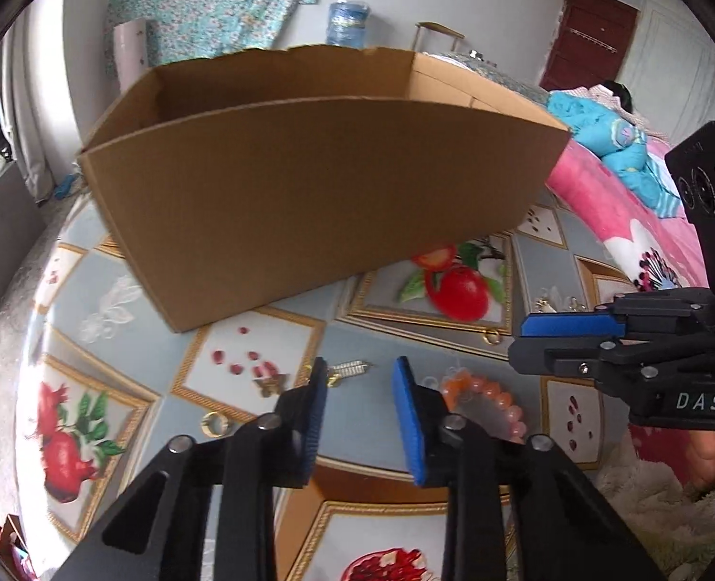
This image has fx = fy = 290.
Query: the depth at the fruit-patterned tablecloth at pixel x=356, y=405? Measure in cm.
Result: 13.6cm
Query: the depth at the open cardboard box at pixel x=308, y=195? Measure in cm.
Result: 11.4cm
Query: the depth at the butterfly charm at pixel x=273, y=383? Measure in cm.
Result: 13.6cm
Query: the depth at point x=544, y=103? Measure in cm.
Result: 68.4cm
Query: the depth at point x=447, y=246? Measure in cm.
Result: 21.2cm
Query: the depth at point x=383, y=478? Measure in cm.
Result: 11.5cm
